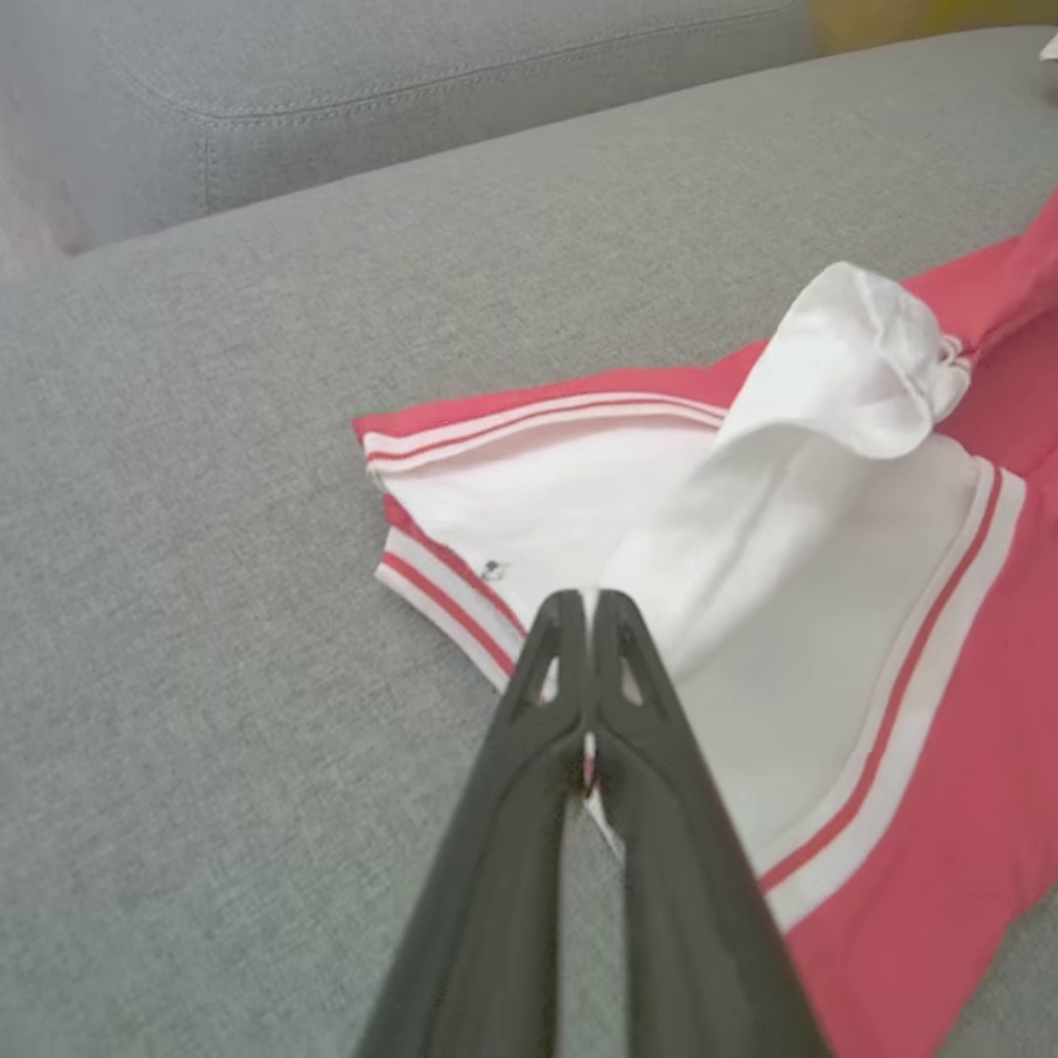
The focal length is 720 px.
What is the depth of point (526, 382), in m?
0.232
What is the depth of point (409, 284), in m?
0.257
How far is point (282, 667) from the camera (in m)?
0.177
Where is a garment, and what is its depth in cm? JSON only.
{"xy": [938, 516], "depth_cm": 20.5}
